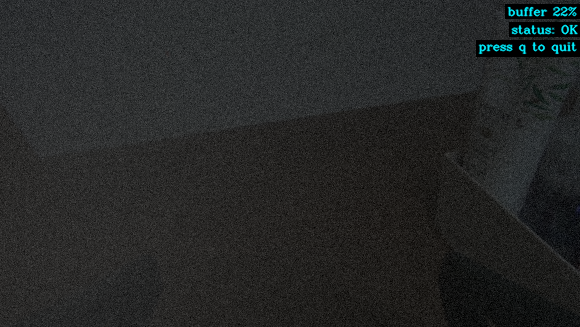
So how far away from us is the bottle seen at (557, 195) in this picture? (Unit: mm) 213 mm.
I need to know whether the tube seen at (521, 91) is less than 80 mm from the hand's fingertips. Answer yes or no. no
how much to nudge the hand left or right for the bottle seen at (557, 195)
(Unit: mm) For the bottle seen at (557, 195): 194 mm right.
